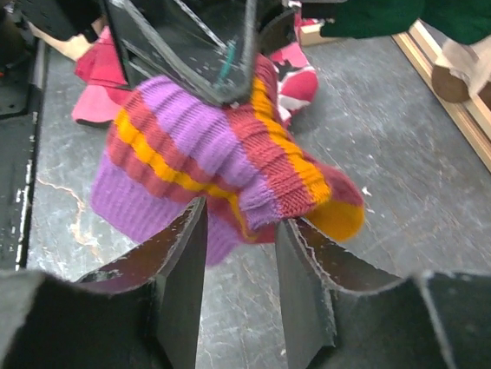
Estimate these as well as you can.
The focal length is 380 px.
Q1. Is the striped sock at (x=207, y=152) on the left or right of the gripper as seen in the photo?
A1. left

